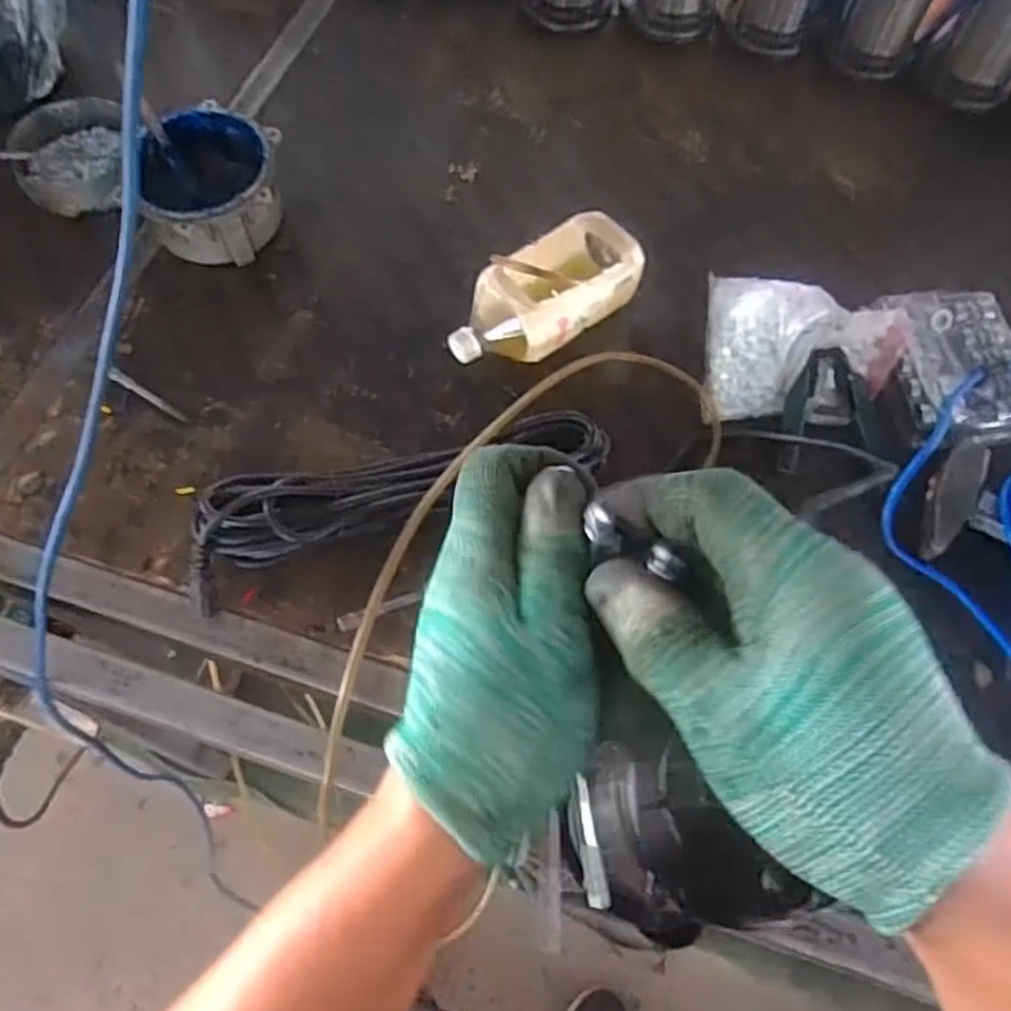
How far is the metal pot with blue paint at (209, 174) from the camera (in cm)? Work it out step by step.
Edge pixels: (209, 101), (209, 266)
Actual size ≈ 17.2 cm
Apparent size = 266 − 101 = 165 px
Focal length ≈ 780 px
Depth = focal length × actual size ÷ apparent size = 780 × 17.2 ÷ 165 = 81.3 cm
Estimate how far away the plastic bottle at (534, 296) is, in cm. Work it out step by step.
Edge pixels: (450, 353), (629, 233)
Actual size ≈ 21.6 cm
Apparent size = √((629 − 450)² + (353 − 233)²) = 216 px
Depth = focal length × actual size ÷ apparent size = 780 × 21.6 ÷ 216 = 78.0 cm
